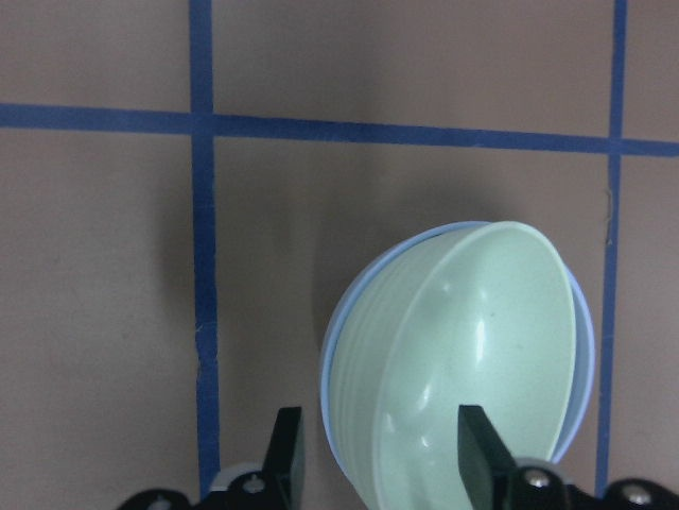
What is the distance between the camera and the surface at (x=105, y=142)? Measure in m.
0.214 m

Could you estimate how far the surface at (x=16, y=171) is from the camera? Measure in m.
0.205 m

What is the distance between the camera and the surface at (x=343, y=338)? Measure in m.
0.195 m

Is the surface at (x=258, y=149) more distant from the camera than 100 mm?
Yes

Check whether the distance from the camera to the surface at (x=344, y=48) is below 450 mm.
Yes

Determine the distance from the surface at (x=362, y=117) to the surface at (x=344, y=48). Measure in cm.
3.4 cm

